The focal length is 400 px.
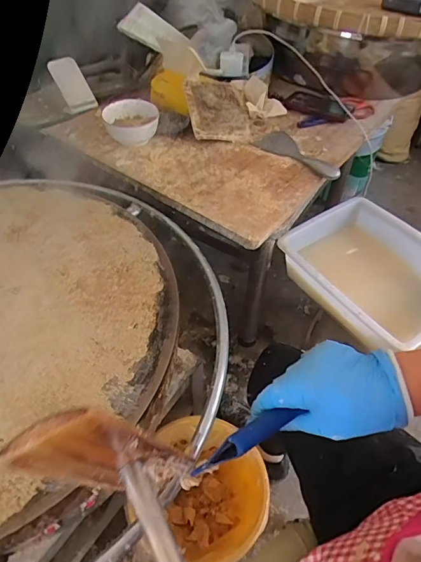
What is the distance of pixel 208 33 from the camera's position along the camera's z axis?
1.038 m

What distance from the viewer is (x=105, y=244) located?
651mm

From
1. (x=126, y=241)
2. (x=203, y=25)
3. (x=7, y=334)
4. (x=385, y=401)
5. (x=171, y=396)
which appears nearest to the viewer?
(x=385, y=401)

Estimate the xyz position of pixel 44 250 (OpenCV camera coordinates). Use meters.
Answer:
(-0.266, -0.050, 0.642)

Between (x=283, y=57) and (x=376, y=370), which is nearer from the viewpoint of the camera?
(x=376, y=370)

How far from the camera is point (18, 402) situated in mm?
476

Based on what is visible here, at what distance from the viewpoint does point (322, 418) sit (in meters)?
0.338

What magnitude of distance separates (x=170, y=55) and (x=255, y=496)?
981mm

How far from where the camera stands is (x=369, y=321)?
0.743 m

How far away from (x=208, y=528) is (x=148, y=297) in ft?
1.901

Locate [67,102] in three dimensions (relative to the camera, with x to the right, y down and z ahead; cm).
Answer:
(-34.9, -43.6, 97.7)

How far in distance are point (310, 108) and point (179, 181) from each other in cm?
43.9

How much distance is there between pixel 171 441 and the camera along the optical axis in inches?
30.91

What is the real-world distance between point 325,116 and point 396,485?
0.802 metres

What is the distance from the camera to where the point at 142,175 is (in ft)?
2.645

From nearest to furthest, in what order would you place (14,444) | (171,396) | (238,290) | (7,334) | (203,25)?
(14,444) < (7,334) < (171,396) < (203,25) < (238,290)

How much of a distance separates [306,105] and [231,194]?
0.416 metres

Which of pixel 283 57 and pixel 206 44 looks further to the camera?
pixel 283 57

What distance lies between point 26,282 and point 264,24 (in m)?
1.016

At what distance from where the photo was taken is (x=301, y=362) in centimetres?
36.6

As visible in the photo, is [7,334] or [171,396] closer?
[7,334]

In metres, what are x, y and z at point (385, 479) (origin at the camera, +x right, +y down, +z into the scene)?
(0.206, 0.234, 0.472)

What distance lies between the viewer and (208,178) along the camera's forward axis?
2.657 ft
